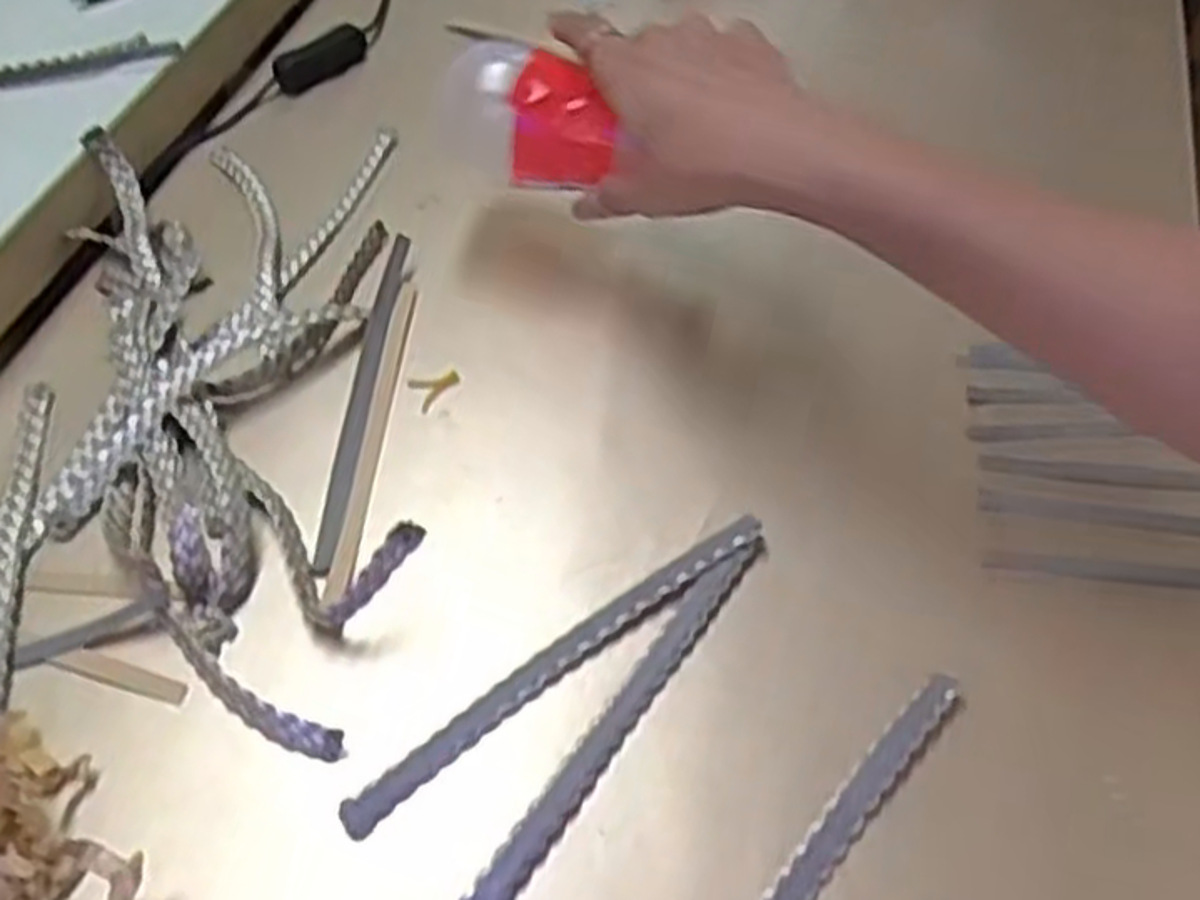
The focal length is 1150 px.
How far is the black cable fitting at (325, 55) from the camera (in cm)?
68.9
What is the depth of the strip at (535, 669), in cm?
42.2
